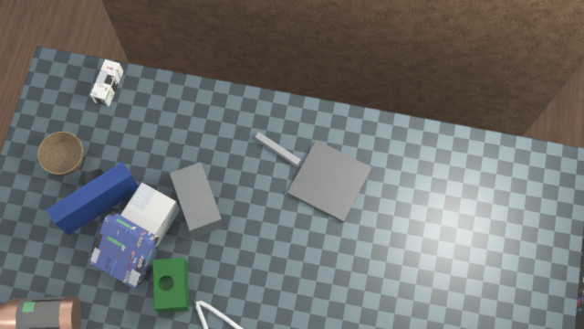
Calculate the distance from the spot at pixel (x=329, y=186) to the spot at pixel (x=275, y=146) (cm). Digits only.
9.4

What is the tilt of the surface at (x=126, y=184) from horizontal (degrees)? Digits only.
89

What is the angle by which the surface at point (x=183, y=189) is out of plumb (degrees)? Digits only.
90

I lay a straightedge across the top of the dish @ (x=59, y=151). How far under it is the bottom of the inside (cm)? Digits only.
2.2

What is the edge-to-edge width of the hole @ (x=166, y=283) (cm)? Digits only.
2.0

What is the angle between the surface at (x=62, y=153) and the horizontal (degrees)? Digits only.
0

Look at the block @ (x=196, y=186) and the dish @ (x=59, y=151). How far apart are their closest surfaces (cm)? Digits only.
12.6

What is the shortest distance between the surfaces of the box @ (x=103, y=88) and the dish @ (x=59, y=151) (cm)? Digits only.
6.0

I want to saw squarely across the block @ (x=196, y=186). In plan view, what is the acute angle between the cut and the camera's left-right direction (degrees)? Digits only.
22

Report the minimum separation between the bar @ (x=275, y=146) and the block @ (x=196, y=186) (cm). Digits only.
8.5

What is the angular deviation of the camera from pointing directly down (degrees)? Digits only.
18

